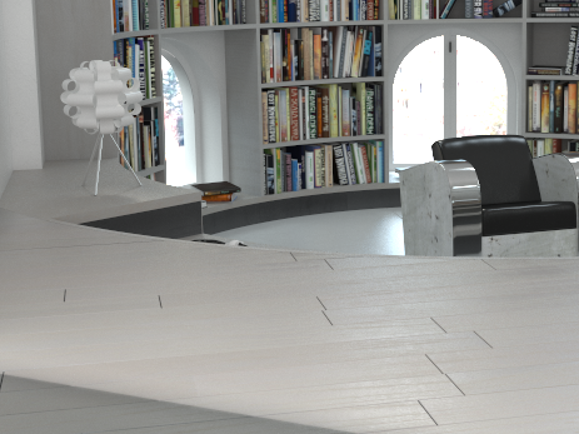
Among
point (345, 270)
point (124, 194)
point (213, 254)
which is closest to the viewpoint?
point (345, 270)

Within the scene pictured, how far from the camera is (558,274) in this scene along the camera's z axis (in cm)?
306

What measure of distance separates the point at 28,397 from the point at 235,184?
17.0ft

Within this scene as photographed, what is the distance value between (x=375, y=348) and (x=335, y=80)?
5.01m

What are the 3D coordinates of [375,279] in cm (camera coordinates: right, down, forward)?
(24, 17, 307)

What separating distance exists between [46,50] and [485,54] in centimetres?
2900

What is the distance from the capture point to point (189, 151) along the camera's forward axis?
59.0 feet

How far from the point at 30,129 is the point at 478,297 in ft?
9.43

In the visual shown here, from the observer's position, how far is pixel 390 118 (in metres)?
7.99

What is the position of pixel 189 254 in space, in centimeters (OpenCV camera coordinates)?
(-30, 11, 342)

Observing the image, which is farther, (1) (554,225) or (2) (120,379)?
(1) (554,225)

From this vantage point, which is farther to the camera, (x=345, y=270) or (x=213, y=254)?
(x=213, y=254)

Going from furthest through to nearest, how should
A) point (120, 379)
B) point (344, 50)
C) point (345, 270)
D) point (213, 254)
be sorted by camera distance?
point (344, 50)
point (213, 254)
point (345, 270)
point (120, 379)

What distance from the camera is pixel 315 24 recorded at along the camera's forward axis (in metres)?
7.22

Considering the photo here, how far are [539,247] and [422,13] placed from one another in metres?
2.62

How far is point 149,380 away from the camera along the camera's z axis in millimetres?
2327

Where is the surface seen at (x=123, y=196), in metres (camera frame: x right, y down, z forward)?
(-0.65, -0.08, 4.41)

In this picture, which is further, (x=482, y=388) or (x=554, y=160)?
(x=554, y=160)

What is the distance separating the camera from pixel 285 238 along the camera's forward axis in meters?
6.77

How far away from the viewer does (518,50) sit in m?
7.67

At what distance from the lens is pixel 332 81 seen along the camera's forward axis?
7.33m

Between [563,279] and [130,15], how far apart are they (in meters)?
3.68

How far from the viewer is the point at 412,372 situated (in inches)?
91.4
